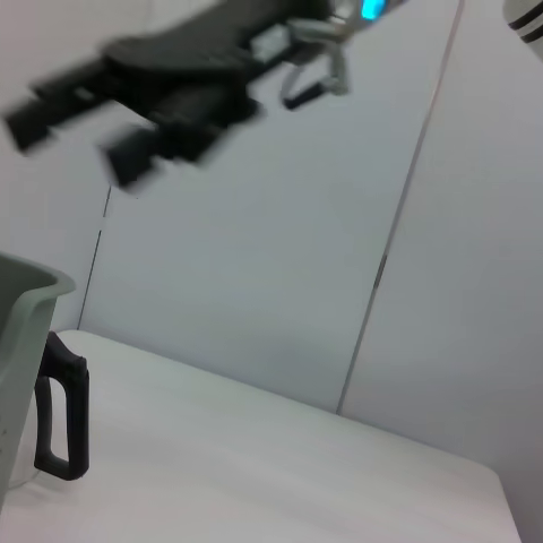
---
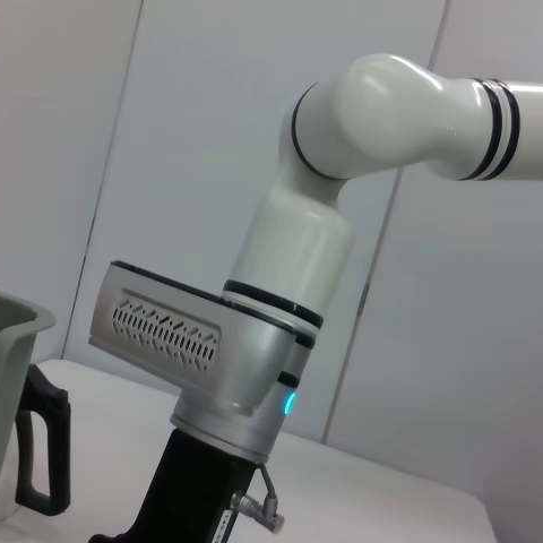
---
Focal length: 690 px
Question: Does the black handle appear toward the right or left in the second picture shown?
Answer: left

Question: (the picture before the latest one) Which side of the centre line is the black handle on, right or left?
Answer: left

